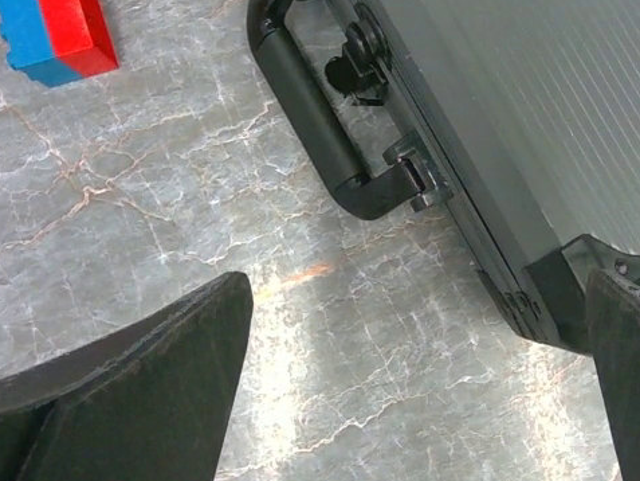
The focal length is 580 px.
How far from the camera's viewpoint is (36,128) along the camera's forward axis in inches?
13.35

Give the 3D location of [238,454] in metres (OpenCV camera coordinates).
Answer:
(-0.041, 0.112, 0.321)

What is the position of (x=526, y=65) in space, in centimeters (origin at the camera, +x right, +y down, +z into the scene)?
(8.1, -6.9, 21.5)

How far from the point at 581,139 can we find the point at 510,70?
0.127 ft

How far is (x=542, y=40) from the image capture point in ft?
0.708

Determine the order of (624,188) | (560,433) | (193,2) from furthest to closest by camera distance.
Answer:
(193,2)
(560,433)
(624,188)

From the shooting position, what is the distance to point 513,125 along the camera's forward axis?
0.213 m

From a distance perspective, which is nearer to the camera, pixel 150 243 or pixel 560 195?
pixel 560 195

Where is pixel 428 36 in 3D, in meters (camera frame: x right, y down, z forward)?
(0.042, -0.079, 0.218)

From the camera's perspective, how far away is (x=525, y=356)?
312 millimetres

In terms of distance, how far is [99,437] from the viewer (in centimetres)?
8.8

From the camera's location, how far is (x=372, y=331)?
32.0 centimetres

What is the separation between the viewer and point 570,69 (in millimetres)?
215

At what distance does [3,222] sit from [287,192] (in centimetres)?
14.9

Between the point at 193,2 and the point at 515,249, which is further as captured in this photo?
the point at 193,2

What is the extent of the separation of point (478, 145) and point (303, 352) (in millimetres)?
159

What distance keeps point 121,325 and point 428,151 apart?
18.9 cm

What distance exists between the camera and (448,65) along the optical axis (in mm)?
216

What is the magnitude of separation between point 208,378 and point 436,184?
6.28 inches

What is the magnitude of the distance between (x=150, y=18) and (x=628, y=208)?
0.273m

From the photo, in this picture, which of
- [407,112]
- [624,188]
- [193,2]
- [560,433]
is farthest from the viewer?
[193,2]

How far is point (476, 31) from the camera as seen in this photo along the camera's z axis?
21.6cm

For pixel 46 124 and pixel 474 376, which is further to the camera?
pixel 46 124
